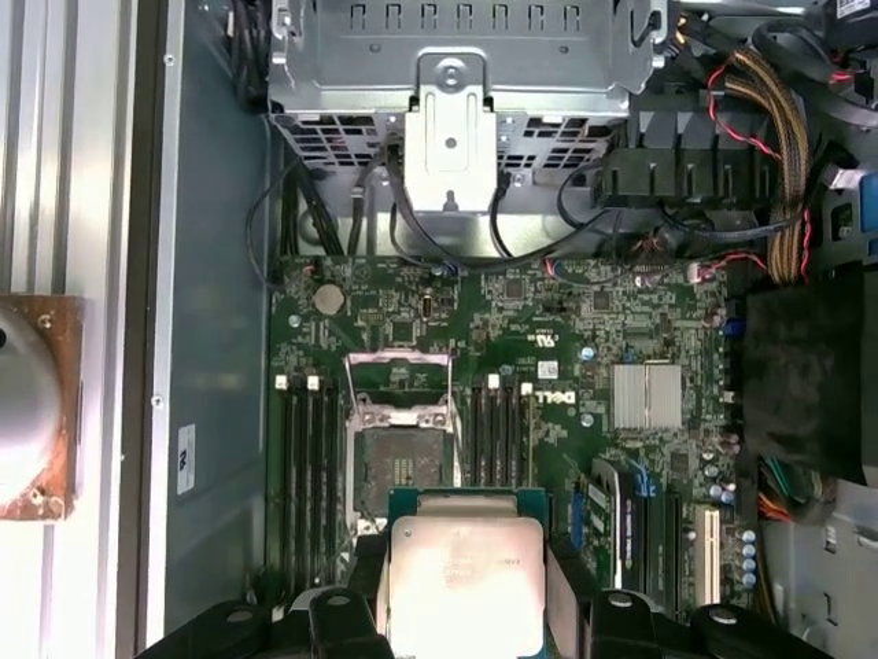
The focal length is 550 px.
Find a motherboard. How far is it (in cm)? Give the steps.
Pixel: (419, 376)
Edge pixels: (267, 431), (735, 440)
Span in pixels = sqrt((735 - 267)^2 + (440 - 431)^2) = 468 px
Physical span ≈ 30.5 cm
Depth = focal length * physical span / span in pixels = 550 * 30.5 / 468 = 35.8 cm
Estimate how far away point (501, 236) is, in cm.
37.9
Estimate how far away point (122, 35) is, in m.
0.397
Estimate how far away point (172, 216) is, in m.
0.215
